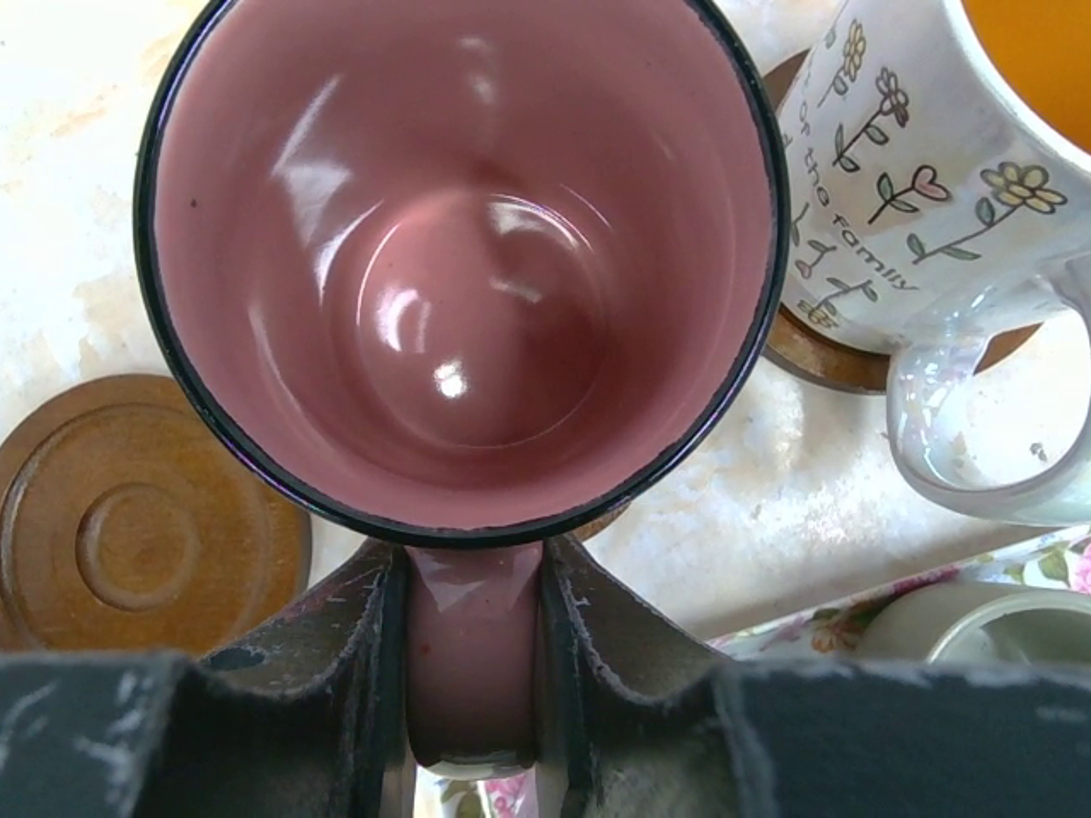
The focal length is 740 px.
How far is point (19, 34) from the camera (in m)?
0.256
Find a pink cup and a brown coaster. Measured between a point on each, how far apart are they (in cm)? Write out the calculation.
Pink cup: at (461, 203), depth ≈ 13.5 cm
Brown coaster: at (135, 544), depth ≈ 23.2 cm
Difference in the image plane ≈ 13.4 cm
Depth difference = 23.2 - 13.5 = 9.7 cm
Distance = sqrt(difference in the image plane^2 + depth difference^2) = sqrt(13.4^2 + 9.7^2) = 16.5 cm
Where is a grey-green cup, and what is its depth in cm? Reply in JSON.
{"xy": [958, 622], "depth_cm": 16.5}
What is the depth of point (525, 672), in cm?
10.9
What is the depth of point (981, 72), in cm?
10.2
